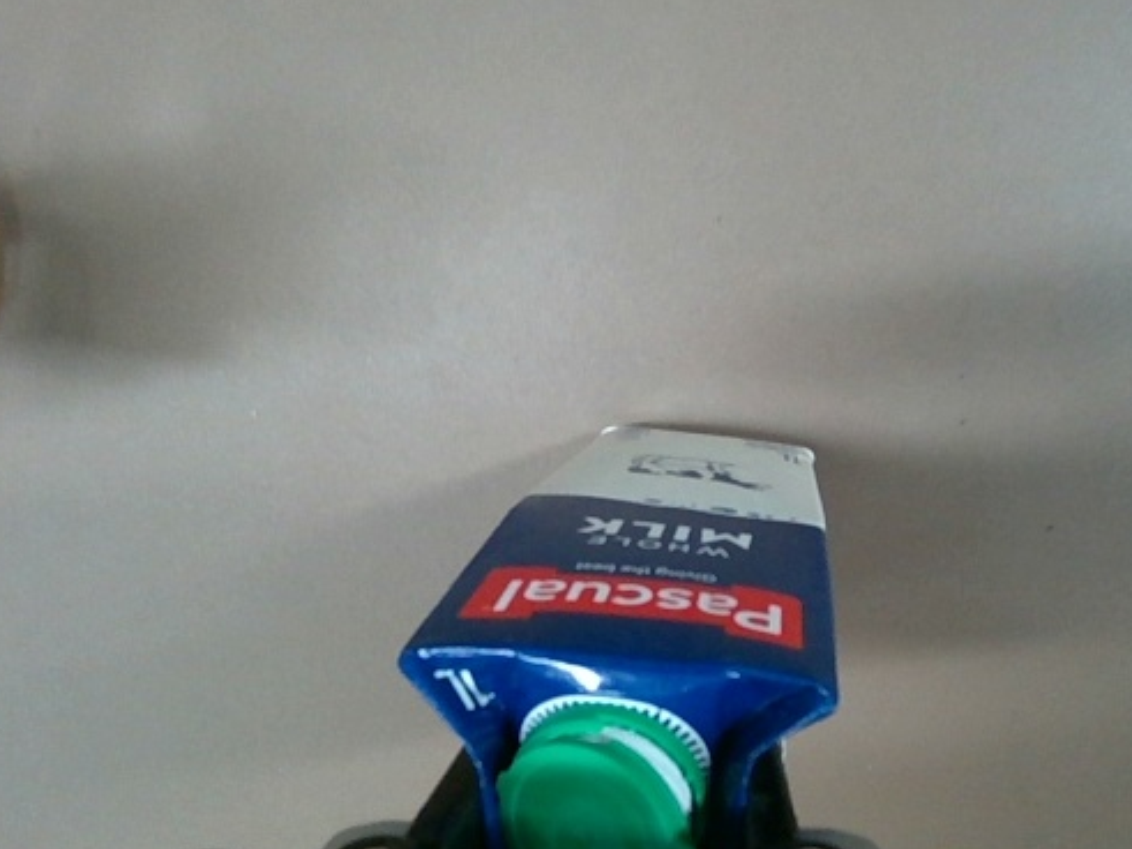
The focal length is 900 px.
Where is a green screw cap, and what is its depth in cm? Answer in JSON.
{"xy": [605, 783], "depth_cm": 12.5}
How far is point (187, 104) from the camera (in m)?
0.326
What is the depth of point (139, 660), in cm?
37.1
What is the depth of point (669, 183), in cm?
31.9
